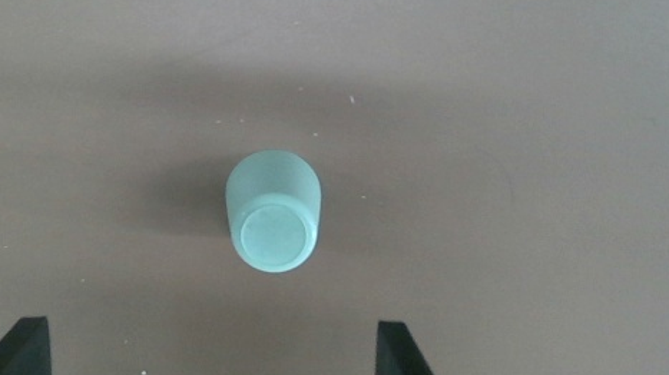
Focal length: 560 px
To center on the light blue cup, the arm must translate right.
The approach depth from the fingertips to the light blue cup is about 0.217 m.
